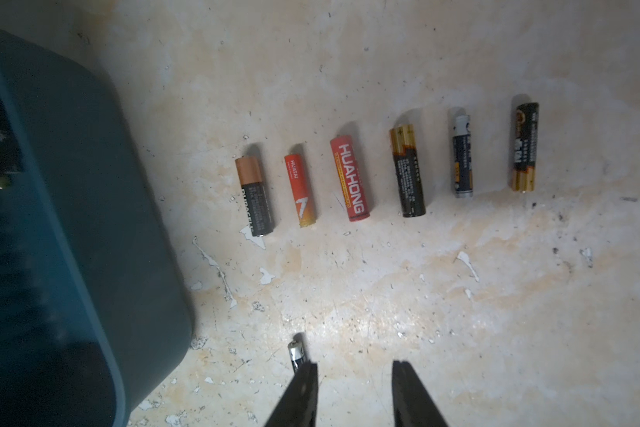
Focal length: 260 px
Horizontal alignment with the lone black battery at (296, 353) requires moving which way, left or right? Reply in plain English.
Looks like left.
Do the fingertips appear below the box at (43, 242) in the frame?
Yes.
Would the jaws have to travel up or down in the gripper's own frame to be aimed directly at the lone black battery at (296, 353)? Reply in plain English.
Move the gripper down.
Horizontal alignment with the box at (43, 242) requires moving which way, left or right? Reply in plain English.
Looks like left.
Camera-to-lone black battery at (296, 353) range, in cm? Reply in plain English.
That's 18.4 cm.
